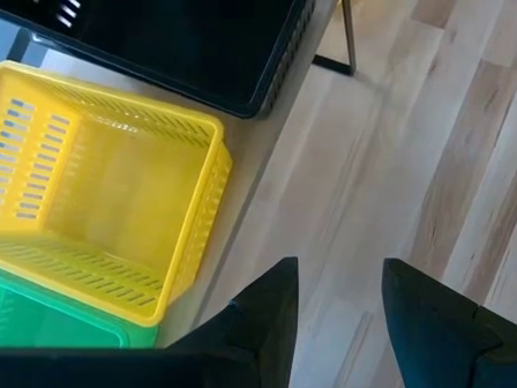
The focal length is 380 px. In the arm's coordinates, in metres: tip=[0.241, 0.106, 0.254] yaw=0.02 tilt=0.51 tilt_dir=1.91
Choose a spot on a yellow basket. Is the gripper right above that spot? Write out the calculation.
Yellow basket: pixel (81, 207)
Going straight down, the gripper lands at: (371, 266)
Gap right in the picture: about -0.207 m
Gap up in the picture: about 0.045 m
Picture right, in the arm's axes = (cos(yaw), sin(yaw)) = (cos(0.02), sin(0.02)) = (1.000, 0.020)
Picture up, in the arm's axes = (-sin(yaw), cos(yaw)) = (-0.020, 1.000)
Move = gap right * picture right + gap up * picture up = -0.207 * (1.000, 0.020) + 0.045 * (-0.020, 1.000) = (-0.208, 0.041) m
Goal = tip + move = (0.241, 0.106) + (-0.208, 0.041) = (0.033, 0.147) m
Distance to move = sqrt((-0.208)^2 + 0.041^2) = 0.212 m
Lined up (within 0.02 m)? 0.212 >= 0.02, so no
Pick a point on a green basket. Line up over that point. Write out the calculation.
Green basket: pixel (12, 315)
Going straight down, the gripper lands at: (371, 266)
Gap right in the picture: about -0.267 m
Gap up in the picture: about -0.036 m
Picture right, in the arm's axes = (cos(yaw), sin(yaw)) = (cos(0.02), sin(0.02)) = (1.000, 0.020)
Picture up, in the arm's axes = (-sin(yaw), cos(yaw)) = (-0.020, 1.000)
Move = gap right * picture right + gap up * picture up = -0.267 * (1.000, 0.020) + (-0.036) * (-0.020, 1.000) = (-0.266, -0.041) m
Goal = tip + move = (0.241, 0.106) + (-0.266, -0.041) = (-0.025, 0.065) m
Distance to move = sqrt((-0.266)^2 + (-0.041)^2) = 0.269 m
Lined up to begin with (within 0.02 m)? 0.269 >= 0.02, so no
